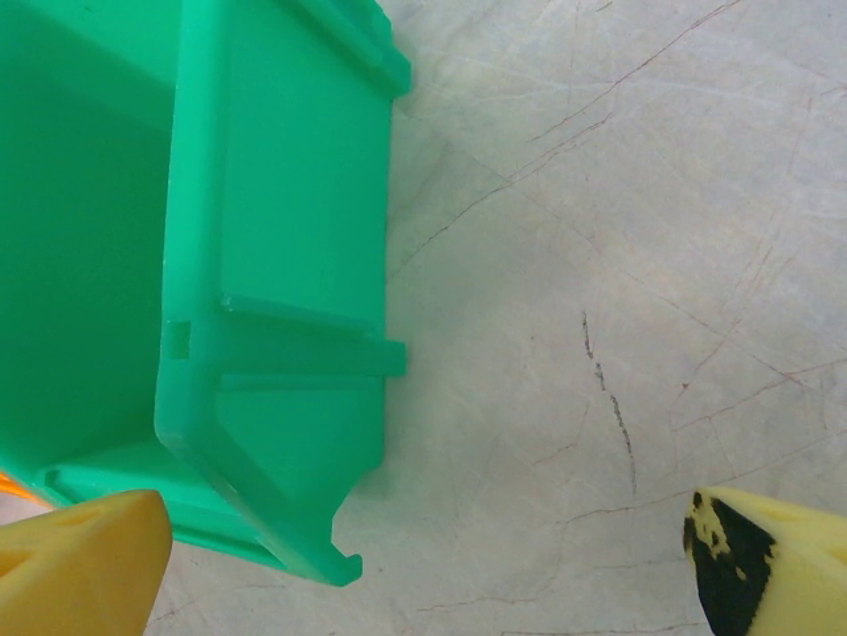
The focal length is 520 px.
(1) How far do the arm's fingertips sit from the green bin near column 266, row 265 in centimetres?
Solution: ~5.9 centimeters
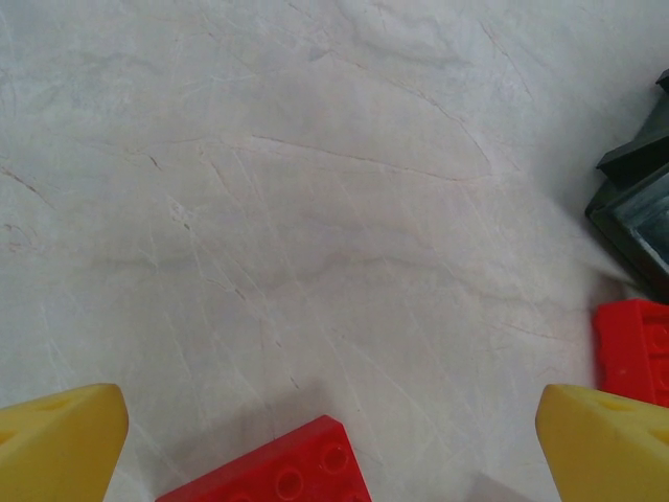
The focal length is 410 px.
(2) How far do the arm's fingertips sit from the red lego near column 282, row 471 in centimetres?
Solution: ~4.8 centimeters
